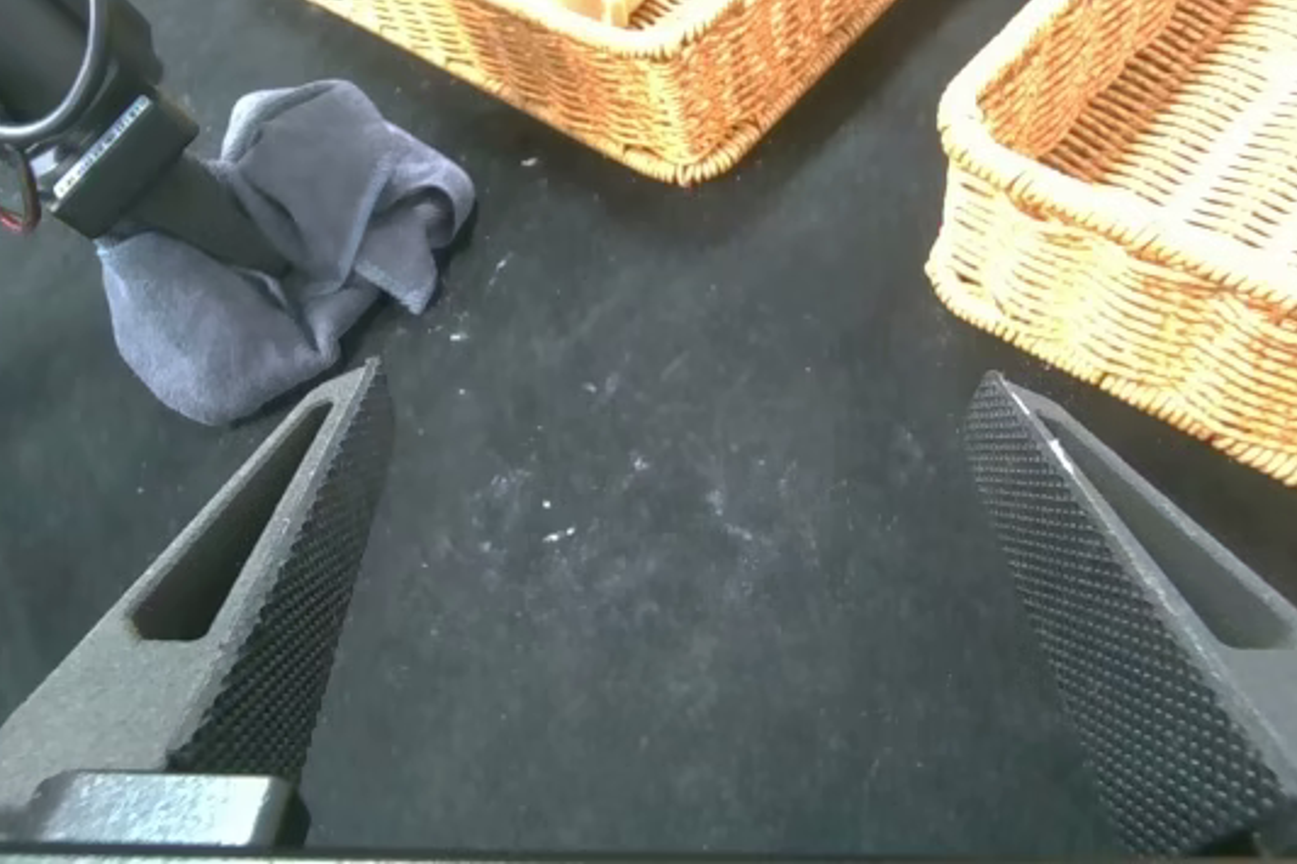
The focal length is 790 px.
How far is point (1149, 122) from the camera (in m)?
0.273
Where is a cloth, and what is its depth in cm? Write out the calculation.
Location: (358, 198)
Edge pixels: (151, 390), (402, 131)
Span in the image = √((402 - 151)² + (390 - 131)²) = 361 px
Actual span ≈ 14.4 cm
Depth = focal length × actual span / span in the image = 790 × 14.4 / 361 = 31.5 cm
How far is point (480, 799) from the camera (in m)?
0.230
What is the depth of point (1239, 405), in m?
0.202
